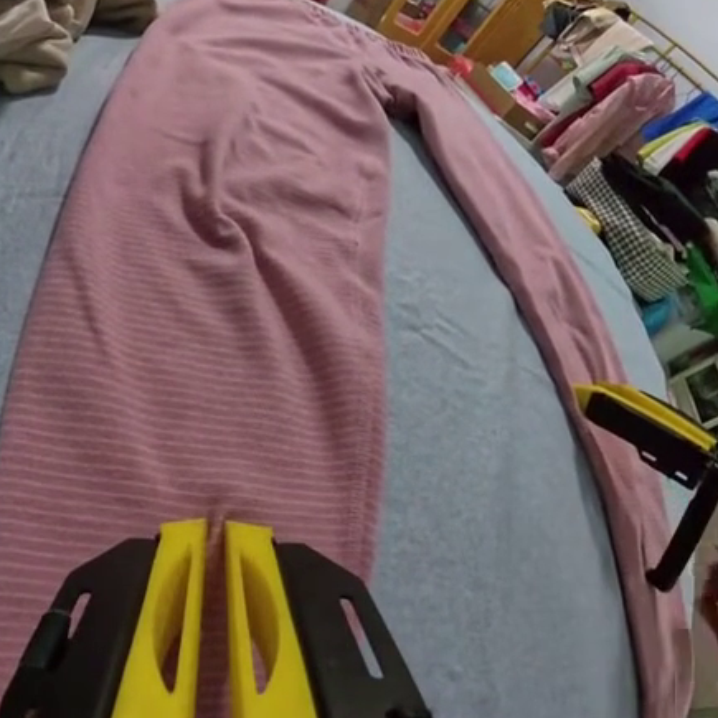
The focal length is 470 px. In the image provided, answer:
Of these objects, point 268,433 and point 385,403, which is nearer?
point 268,433

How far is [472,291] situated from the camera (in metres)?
0.40

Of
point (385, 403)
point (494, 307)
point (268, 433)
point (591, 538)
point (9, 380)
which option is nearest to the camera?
point (9, 380)

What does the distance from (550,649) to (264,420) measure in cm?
22.8

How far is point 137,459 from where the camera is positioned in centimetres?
16.5

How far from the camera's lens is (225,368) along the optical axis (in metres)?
0.21

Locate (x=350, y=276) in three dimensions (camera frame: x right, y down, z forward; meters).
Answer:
(-0.004, -0.052, 0.305)

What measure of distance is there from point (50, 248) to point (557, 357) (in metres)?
0.39

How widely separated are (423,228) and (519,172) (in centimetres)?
39.1

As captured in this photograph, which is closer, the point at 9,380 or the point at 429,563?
the point at 9,380

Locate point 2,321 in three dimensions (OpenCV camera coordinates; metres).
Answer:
(-0.149, -0.029, 0.168)

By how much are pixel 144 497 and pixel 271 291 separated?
137 mm

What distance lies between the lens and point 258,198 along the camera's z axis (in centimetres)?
29.8

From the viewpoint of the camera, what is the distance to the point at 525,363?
392mm

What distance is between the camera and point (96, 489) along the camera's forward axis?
149mm

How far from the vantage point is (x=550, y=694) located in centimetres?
23.6

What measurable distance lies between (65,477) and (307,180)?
10.66 inches

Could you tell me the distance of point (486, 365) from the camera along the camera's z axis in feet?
1.15

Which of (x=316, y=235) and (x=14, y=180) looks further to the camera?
(x=316, y=235)

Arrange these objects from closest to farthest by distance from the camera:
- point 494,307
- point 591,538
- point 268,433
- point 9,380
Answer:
point 9,380, point 268,433, point 591,538, point 494,307

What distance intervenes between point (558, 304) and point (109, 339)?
17.12 inches

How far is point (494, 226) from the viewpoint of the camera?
1.552ft

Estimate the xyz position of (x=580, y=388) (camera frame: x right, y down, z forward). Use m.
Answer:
(0.191, 0.013, 0.400)
